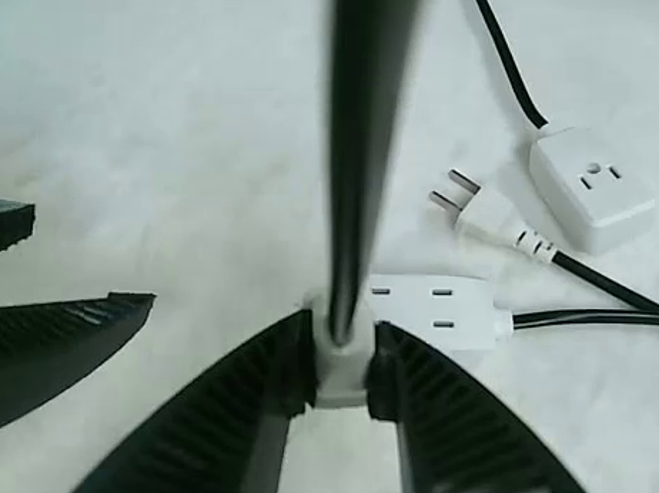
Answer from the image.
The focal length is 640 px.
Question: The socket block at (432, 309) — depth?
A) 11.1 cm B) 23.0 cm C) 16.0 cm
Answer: B)

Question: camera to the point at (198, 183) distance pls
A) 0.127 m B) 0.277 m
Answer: B)

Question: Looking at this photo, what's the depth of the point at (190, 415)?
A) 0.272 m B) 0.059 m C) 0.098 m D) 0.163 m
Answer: C)

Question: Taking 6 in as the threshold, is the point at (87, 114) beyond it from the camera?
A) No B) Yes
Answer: B)

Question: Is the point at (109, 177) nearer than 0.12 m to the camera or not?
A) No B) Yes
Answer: A)

